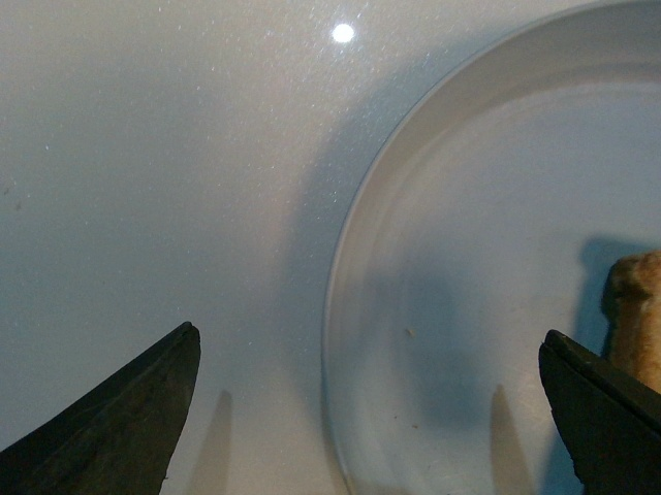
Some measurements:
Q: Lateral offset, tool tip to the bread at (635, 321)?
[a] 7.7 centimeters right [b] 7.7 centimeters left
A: [a] 7.7 centimeters right
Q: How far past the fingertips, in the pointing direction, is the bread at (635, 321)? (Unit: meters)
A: 0.013 meters
